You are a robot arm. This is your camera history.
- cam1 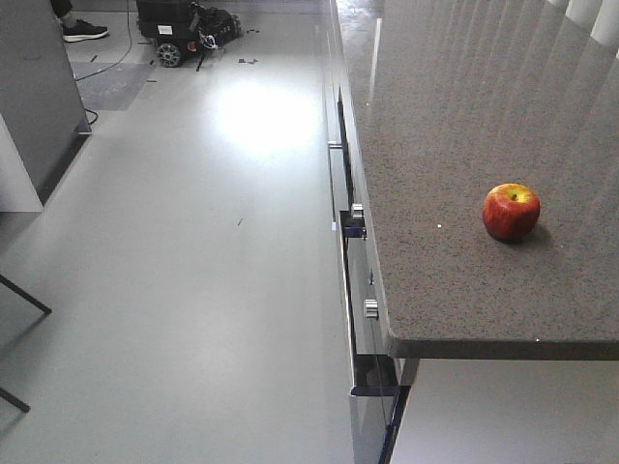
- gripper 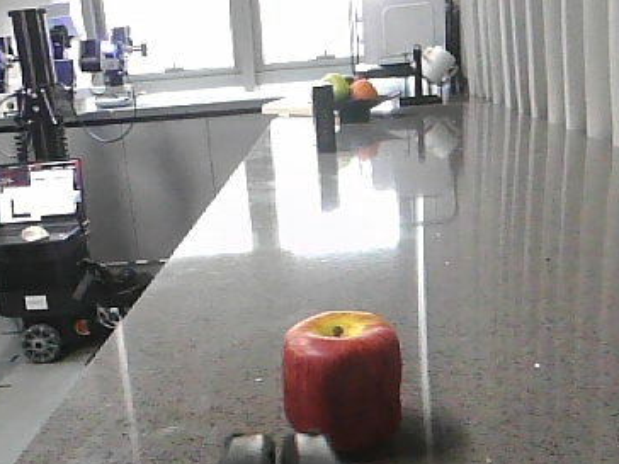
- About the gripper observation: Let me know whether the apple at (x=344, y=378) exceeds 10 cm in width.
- No
